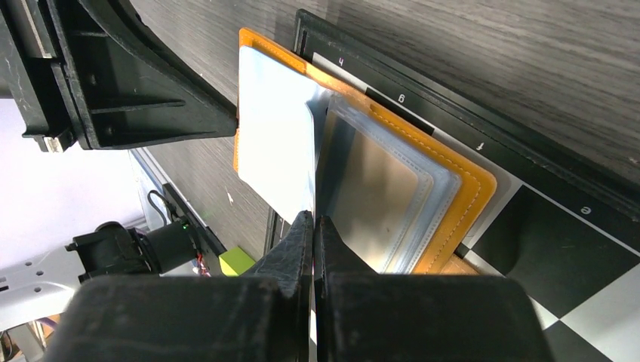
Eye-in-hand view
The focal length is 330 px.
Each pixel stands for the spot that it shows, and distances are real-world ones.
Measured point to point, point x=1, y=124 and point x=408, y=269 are 654 mm apart.
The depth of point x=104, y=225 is 422 mm.
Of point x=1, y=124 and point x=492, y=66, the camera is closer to point x=492, y=66.
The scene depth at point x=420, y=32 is 136 mm.
